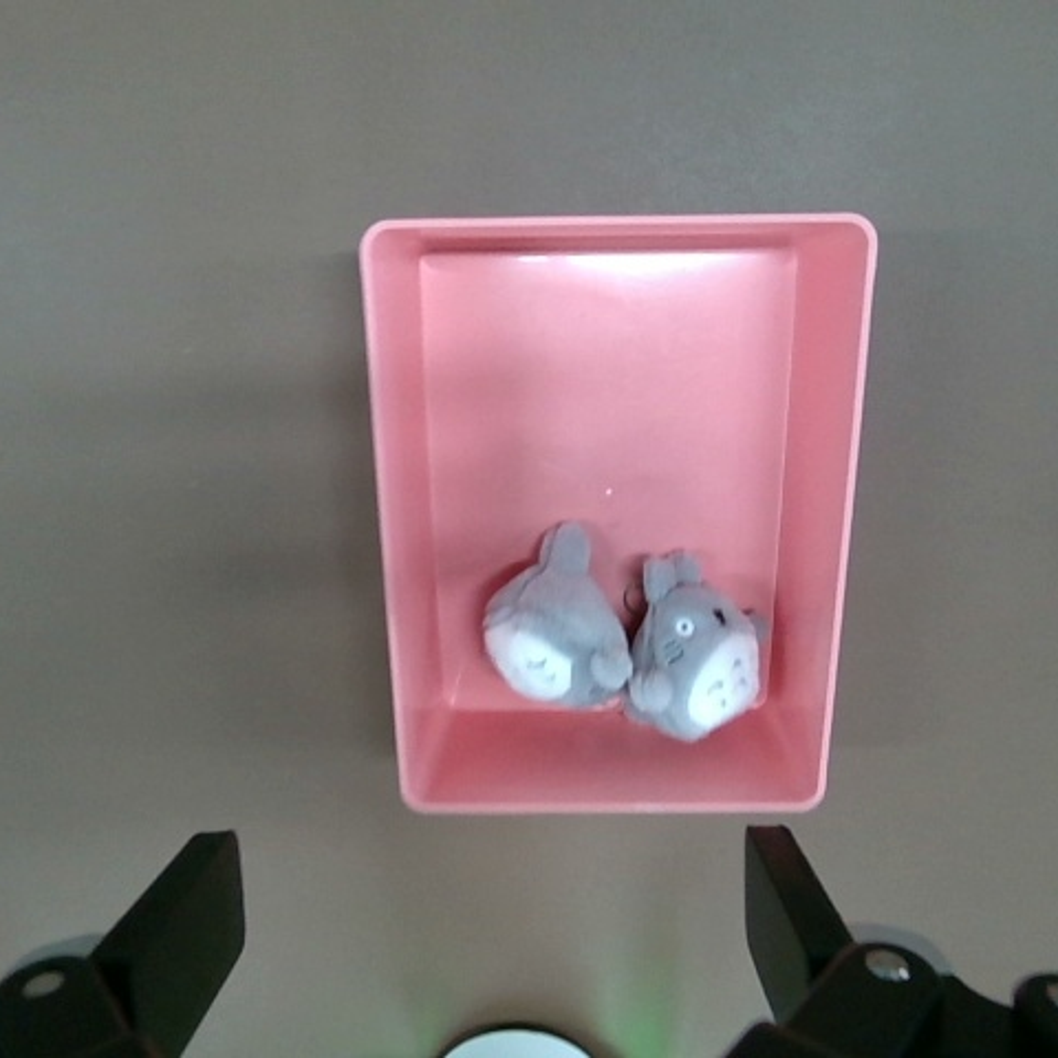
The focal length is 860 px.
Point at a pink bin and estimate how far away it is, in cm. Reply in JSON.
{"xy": [644, 380], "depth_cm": 51.1}
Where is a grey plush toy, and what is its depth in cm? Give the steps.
Position in the image: (556, 644)
Endpoints: (528, 569), (580, 705)
Apparent size = √((580 - 528)² + (705 - 569)²) = 146 px
Real size ≈ 8.6 cm
Distance from the camera = focal length · real size / apparent size = 860 · 8.6 / 146 = 50.7 cm
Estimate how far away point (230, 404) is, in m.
0.52
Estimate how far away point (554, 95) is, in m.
0.47
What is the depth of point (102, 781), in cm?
60.2
